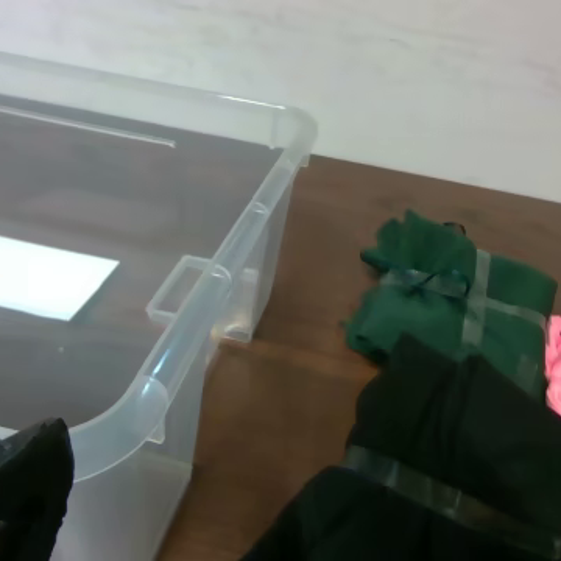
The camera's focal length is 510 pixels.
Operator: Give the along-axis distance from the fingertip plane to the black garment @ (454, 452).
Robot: approx. 11 centimeters
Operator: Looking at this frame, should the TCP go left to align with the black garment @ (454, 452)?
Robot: nope
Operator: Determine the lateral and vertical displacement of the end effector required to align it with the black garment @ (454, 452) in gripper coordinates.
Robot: right: 6 centimeters / down: 10 centimeters
